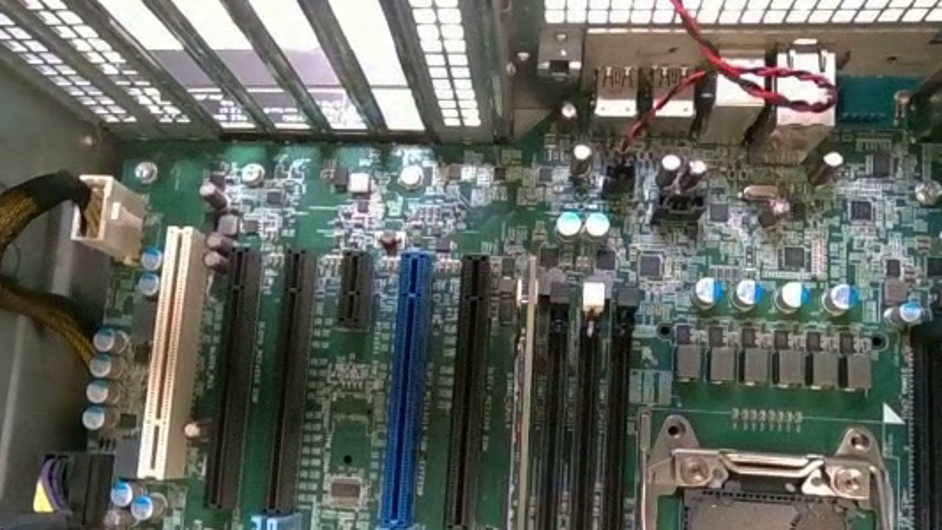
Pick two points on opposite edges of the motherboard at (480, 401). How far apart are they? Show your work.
Real span ≈ 27.0 cm
Endpoints: (91, 407), (914, 395)
Apparent span = √((914 - 91)² + (407 - 395)²) = 823 px
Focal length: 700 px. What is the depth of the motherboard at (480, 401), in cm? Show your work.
Depth = focal length · real span / apparent span = 700 · 27.0 / 823 = 23.0 cm
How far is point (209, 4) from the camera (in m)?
0.18
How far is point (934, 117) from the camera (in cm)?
21.7
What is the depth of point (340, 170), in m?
0.25
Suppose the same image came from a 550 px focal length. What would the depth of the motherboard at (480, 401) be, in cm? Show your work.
Depth = focal length · real span / apparent span = 550 · 27.0 / 823 = 18.0 cm
